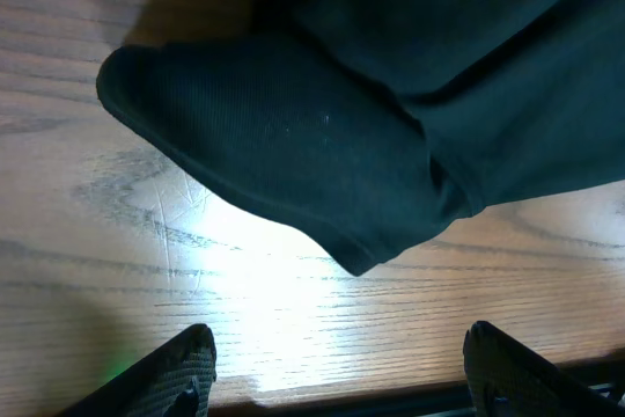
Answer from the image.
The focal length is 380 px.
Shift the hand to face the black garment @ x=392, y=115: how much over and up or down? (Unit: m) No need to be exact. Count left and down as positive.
[-0.02, -0.04]
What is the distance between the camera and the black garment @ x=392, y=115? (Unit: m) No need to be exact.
0.16
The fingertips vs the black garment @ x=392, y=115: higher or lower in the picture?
lower
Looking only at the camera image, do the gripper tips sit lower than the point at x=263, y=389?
no
